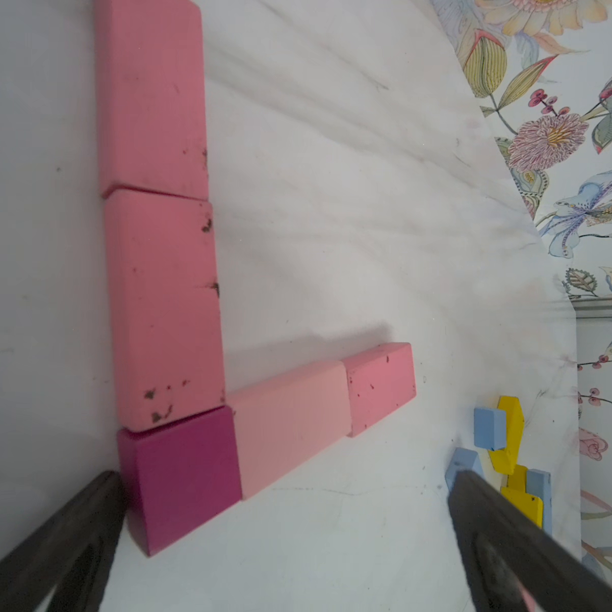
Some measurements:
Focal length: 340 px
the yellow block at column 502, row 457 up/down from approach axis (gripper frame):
15.9 centimeters down
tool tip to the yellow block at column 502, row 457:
28.2 centimeters
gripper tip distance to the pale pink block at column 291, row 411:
3.3 centimeters
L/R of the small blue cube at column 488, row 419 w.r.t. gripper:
Right
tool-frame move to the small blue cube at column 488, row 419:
16.1 centimeters right, 11.9 centimeters down, 14.4 centimeters forward
